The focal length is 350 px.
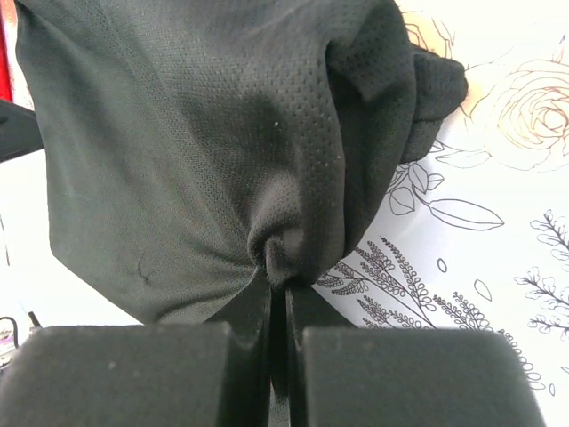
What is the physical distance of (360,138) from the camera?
0.101 meters

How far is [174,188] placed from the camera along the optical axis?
163 mm

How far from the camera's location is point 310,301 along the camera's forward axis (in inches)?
3.69

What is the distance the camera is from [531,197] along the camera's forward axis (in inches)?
3.54

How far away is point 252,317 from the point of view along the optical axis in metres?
0.083

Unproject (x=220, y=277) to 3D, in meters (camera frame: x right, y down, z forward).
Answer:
(-0.029, 0.027, 0.161)

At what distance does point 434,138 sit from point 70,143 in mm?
193

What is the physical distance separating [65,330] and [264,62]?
81 millimetres

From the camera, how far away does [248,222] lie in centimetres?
13.2

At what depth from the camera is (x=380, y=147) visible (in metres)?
0.100

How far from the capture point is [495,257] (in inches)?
3.91

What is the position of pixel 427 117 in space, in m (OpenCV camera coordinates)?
(0.040, -0.028, 0.097)

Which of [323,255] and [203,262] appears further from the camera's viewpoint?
[203,262]

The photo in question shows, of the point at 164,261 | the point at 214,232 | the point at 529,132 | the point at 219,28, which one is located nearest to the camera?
the point at 529,132

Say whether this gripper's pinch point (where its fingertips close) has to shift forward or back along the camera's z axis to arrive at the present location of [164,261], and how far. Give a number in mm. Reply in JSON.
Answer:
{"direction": "forward", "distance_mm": 34}

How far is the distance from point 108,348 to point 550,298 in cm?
10.7

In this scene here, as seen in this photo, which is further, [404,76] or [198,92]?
[198,92]

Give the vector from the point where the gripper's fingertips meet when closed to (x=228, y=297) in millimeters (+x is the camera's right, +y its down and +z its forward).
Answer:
(-25, 18, 14)

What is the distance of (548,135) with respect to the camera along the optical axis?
0.085 meters

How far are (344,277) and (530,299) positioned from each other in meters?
0.060

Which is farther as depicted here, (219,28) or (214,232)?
(214,232)

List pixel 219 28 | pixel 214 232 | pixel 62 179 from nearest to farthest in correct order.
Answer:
pixel 219 28 < pixel 214 232 < pixel 62 179

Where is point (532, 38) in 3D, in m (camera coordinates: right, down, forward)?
(0.059, -0.042, 0.082)

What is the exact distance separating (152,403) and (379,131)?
0.088 m

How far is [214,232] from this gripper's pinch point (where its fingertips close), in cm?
3.2

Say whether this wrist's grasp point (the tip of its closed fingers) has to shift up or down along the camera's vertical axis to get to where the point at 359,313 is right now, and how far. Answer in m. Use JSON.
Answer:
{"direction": "down", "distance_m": 0.018}

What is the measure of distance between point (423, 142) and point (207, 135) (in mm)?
73
